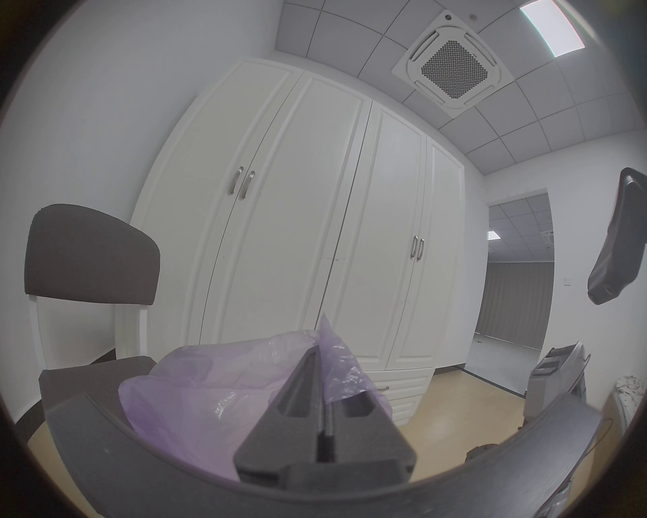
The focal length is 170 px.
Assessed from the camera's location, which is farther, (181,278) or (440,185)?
(440,185)

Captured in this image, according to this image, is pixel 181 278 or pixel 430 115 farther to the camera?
pixel 430 115

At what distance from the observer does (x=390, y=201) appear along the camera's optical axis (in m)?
0.732

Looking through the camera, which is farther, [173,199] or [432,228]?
[432,228]

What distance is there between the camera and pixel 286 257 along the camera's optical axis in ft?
1.978

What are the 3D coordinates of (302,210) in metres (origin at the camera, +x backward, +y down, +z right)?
(-0.620, -0.180, -0.076)

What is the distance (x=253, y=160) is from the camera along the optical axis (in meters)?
0.568

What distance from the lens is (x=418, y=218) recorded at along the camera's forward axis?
2.564 feet

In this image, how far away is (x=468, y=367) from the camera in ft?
5.896

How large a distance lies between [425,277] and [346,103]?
954mm

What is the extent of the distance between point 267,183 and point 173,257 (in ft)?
1.394

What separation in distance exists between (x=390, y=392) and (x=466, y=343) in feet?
6.244

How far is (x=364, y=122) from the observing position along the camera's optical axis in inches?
27.84

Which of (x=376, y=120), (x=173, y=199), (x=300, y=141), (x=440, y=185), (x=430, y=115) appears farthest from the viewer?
(x=430, y=115)

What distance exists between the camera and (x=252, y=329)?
0.564 metres

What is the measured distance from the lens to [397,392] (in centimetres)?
74.0

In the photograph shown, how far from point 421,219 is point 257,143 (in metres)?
0.808

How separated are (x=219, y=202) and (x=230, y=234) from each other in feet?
0.405

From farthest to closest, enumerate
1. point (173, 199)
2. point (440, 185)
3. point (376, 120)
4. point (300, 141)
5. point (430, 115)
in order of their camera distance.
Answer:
point (430, 115) → point (440, 185) → point (376, 120) → point (300, 141) → point (173, 199)

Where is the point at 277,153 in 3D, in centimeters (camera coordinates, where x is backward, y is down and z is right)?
(-59.4, -40.6, -17.6)

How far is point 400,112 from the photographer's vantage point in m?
1.497

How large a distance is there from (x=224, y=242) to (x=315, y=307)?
396 millimetres

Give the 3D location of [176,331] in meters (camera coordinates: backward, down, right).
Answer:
(-0.481, 0.256, -0.527)
